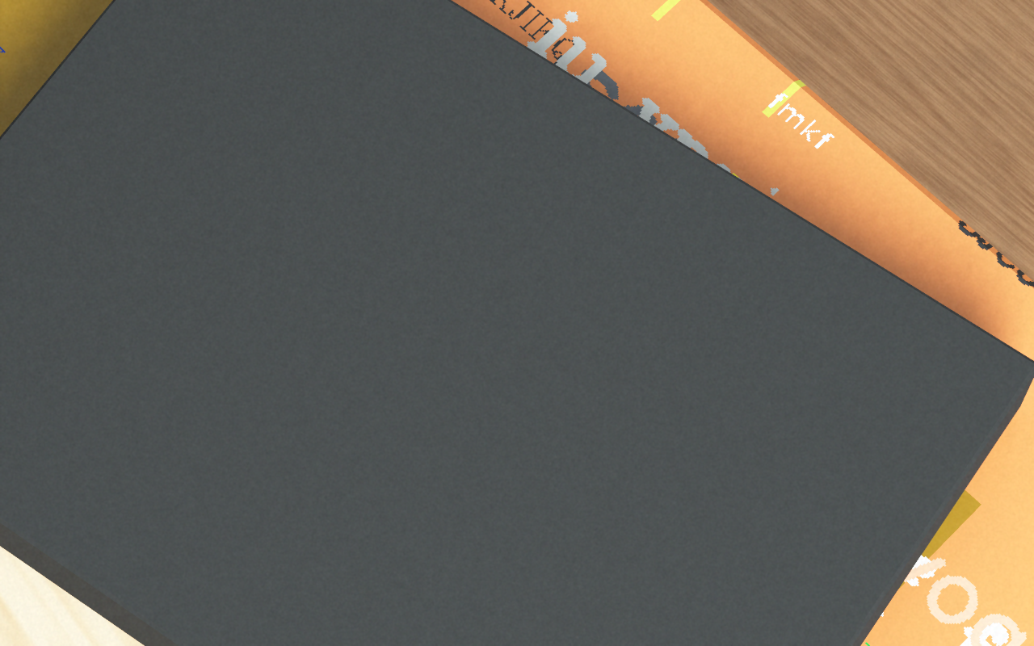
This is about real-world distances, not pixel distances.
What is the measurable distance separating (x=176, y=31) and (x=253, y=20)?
0.052 ft

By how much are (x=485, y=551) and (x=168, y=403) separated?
0.225 feet

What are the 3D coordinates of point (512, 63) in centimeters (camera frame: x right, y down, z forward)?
(-0.1, -5.3, 61.0)

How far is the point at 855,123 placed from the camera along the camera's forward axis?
1424mm

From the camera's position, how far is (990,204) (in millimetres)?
1409

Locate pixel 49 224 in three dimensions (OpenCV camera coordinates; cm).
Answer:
(-9.3, -1.9, 59.7)

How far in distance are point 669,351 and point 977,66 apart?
87.8 centimetres

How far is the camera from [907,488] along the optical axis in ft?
1.893

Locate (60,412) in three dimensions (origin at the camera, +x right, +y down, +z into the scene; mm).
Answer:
(-88, 17, 582)

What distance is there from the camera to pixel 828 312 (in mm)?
590

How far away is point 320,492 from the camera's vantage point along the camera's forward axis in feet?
1.892

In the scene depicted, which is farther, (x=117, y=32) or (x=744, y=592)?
(x=117, y=32)

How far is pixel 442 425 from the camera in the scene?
581mm

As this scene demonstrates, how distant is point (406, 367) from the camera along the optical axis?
23.06 inches

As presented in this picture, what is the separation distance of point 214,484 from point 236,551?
0.047 ft

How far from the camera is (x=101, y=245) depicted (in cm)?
59.5

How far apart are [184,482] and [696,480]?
9.8cm

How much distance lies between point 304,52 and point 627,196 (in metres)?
0.072

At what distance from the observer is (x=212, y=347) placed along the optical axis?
587 millimetres
